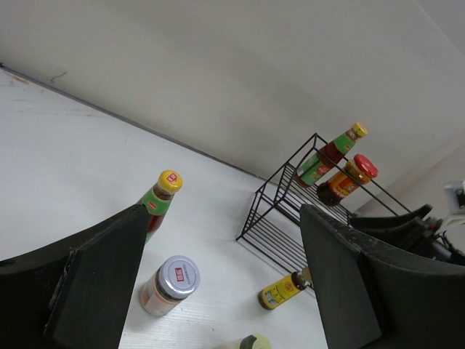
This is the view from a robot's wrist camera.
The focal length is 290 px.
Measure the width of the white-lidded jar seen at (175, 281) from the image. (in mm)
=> About 55 mm.
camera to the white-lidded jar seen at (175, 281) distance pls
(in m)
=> About 0.401 m.
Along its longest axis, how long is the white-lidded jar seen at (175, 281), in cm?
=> About 10.5 cm.
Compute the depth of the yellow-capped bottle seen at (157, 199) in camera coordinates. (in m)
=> About 0.400 m.
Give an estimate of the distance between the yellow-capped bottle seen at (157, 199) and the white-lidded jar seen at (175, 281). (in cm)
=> About 11.9 cm.
